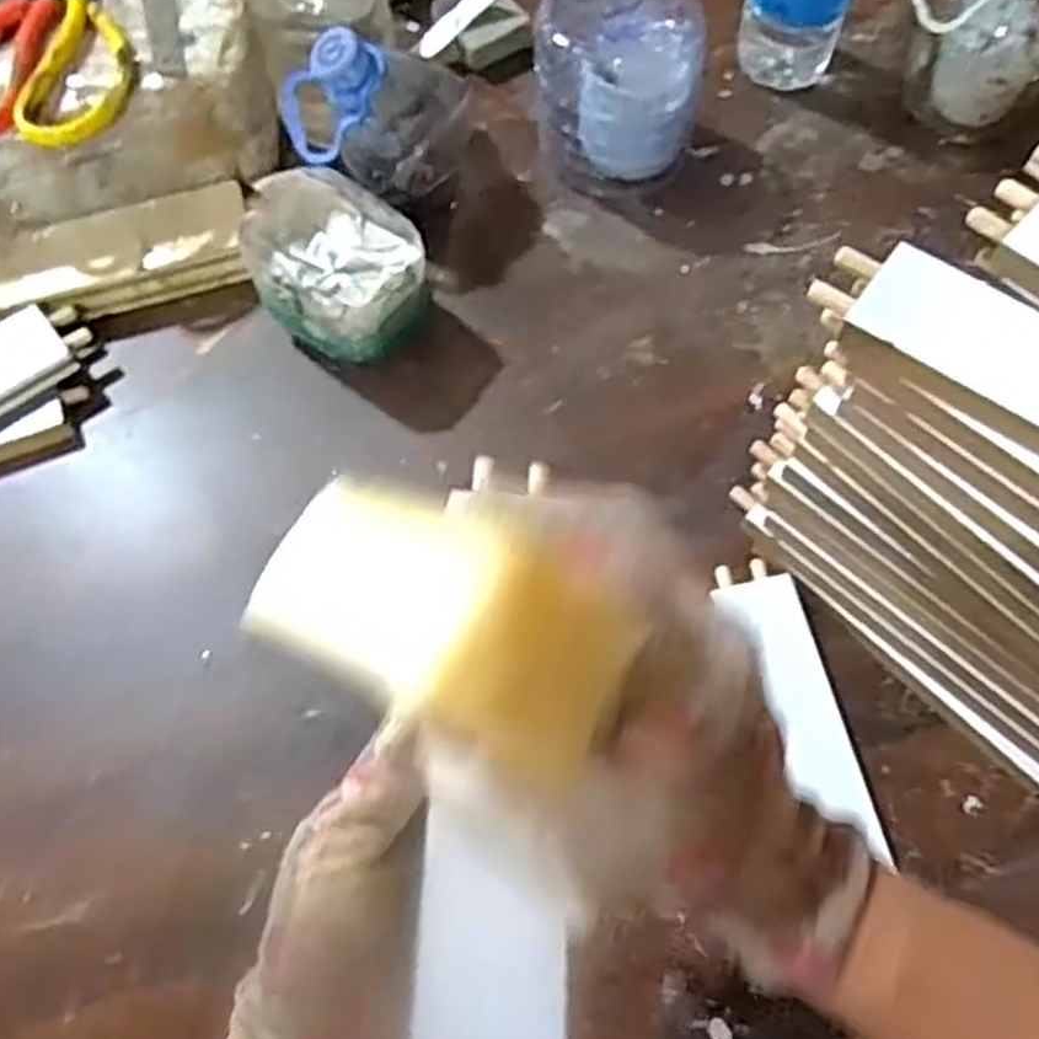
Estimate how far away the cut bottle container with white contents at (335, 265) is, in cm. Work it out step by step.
Endpoints: (335, 171), (335, 363)
True size ≈ 11.6 cm
Size in pixels = 363 − 171 = 192 px
Focal length ≈ 970 px
Depth = focal length × true size ÷ size in pixels = 970 × 11.6 ÷ 192 = 58.6 cm
